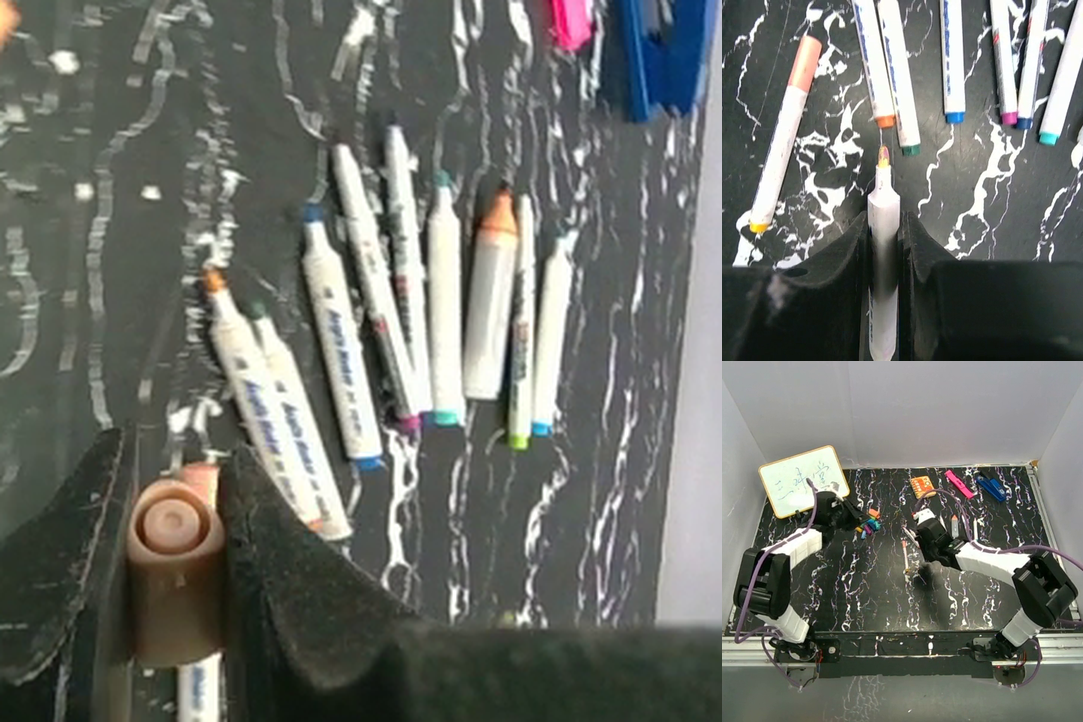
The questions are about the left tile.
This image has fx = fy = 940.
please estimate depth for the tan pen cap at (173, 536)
0.112 m
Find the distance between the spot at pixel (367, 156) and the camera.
0.376 m
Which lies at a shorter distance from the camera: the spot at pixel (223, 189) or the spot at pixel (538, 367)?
the spot at pixel (223, 189)
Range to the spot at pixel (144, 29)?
0.271 m
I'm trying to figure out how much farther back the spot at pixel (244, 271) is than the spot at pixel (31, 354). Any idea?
0.073 m
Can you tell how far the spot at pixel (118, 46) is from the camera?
0.263 m
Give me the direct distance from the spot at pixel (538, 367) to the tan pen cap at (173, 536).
0.419 m
